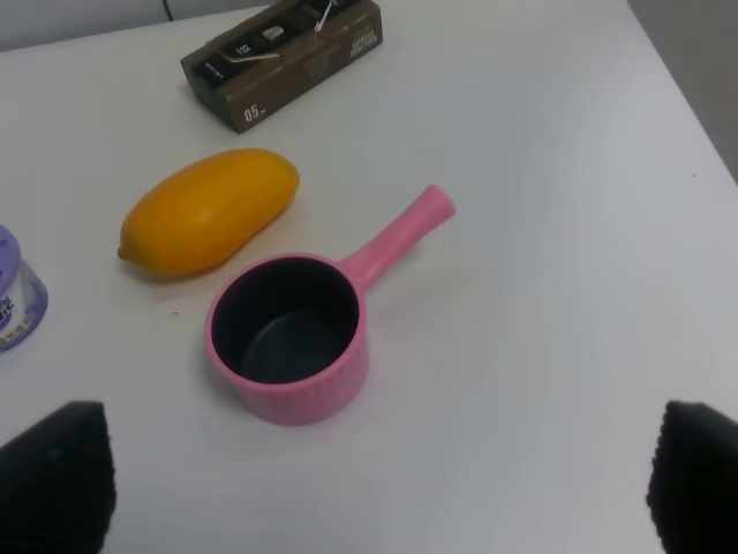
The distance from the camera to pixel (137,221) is 16.7 inches.
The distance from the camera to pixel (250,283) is 15.6 inches.
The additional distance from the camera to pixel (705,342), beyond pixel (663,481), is 11.1 inches.
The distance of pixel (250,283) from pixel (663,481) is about 12.0 inches.
